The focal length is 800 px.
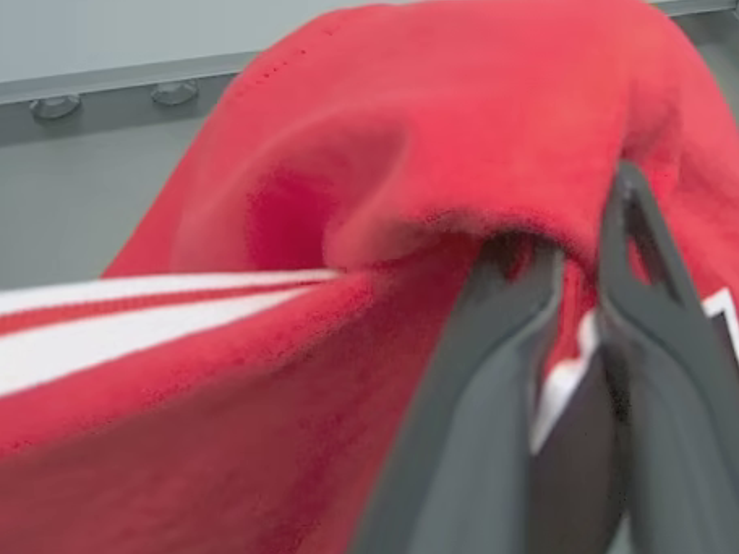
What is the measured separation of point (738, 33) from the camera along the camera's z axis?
807mm

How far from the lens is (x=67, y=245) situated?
668 millimetres

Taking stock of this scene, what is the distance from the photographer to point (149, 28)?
0.647 metres

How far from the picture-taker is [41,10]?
24.29 inches

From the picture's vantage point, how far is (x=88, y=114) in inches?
29.79

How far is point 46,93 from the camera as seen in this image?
677 mm
